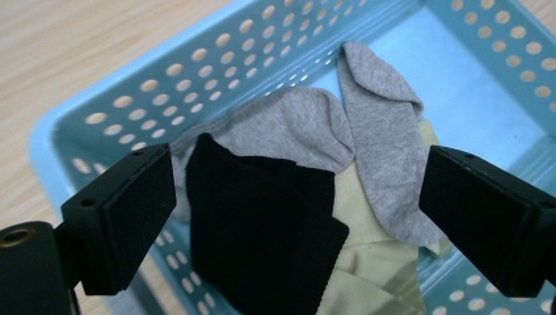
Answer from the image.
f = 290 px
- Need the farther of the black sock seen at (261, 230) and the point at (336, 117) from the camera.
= point at (336, 117)
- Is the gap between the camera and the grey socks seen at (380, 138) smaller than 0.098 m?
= Nope.
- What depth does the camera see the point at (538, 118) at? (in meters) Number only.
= 0.220
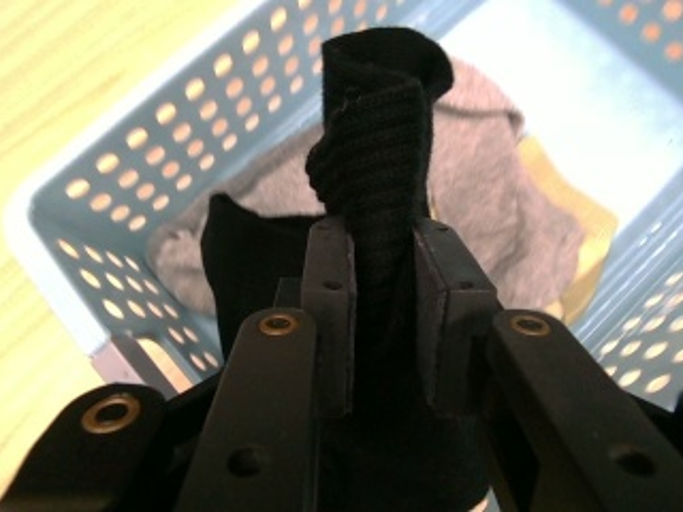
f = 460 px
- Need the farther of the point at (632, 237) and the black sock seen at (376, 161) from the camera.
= point at (632, 237)
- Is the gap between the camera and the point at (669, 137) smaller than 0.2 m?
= Nope.
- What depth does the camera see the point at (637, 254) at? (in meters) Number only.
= 0.233
